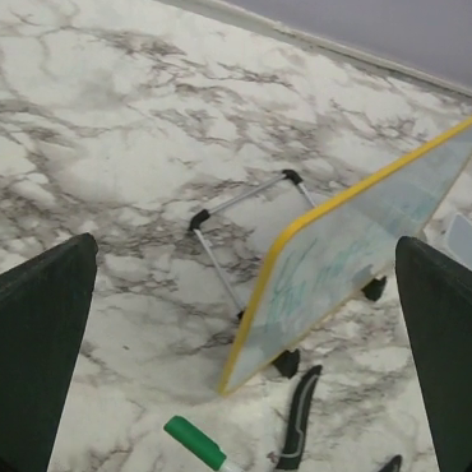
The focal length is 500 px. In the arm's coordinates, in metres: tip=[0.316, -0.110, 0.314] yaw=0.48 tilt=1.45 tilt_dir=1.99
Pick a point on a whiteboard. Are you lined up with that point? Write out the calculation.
Whiteboard: at (336, 248)
Going straight down, the gripper lands at: (74, 396)
Error right in the picture: about 0.135 m
Error up in the picture: about 0.088 m
Picture right, in the arm's axes = (cos(yaw), sin(yaw)) = (cos(0.48), sin(0.48)) = (0.887, 0.462)
Picture up, in the arm's axes = (-sin(yaw), cos(yaw)) = (-0.462, 0.887)
Move = error right * picture right + error up * picture up = 0.135 * (0.887, 0.462) + 0.088 * (-0.462, 0.887) = (0.079, 0.140) m
New position = tip + move = (0.316, -0.110) + (0.079, 0.140) = (0.395, 0.030) m
Length of the move = sqrt(0.079^2 + 0.140^2) = 0.161 m
Lined up (within 0.02 m)? 0.161 >= 0.02, so no
